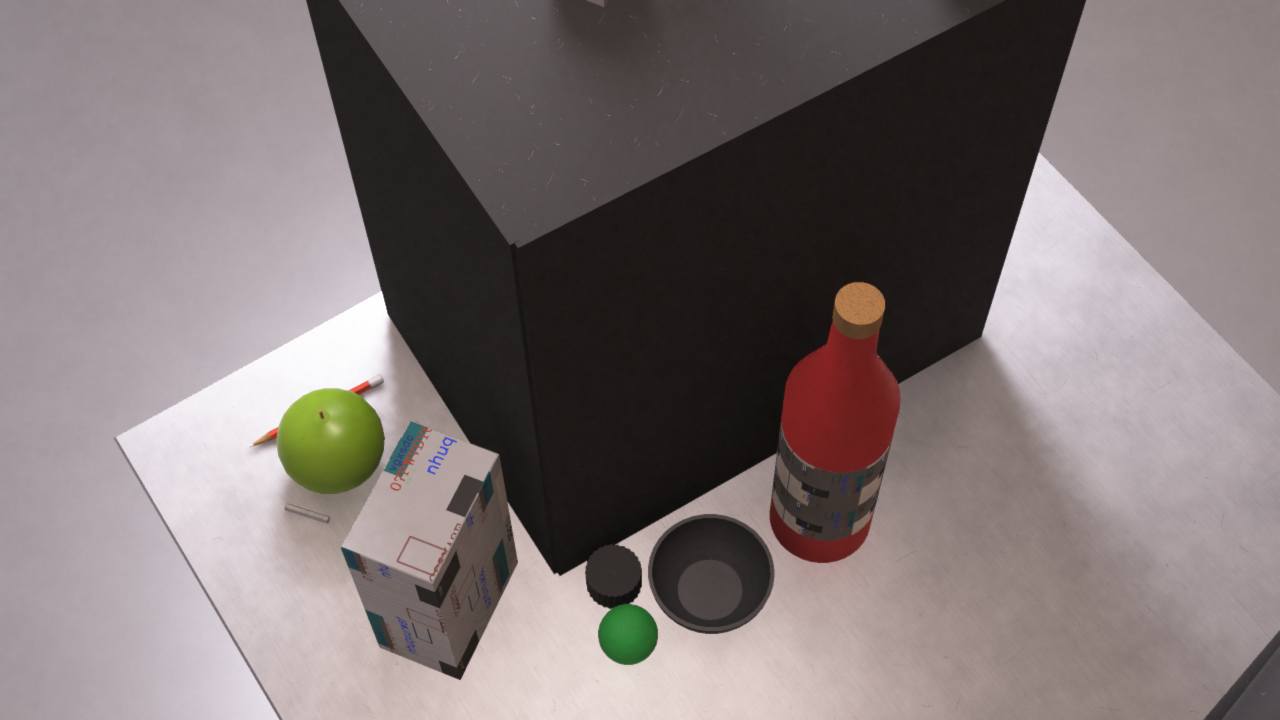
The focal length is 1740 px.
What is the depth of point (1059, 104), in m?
2.355
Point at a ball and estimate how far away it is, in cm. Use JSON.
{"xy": [628, 634], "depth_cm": 121.1}
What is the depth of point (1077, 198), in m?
1.444
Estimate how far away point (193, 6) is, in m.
2.459
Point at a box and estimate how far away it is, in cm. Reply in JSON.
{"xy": [433, 549], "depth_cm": 109.7}
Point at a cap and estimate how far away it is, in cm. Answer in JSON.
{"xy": [613, 576], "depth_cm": 125.3}
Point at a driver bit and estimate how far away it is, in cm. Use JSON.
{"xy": [307, 513], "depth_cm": 130.1}
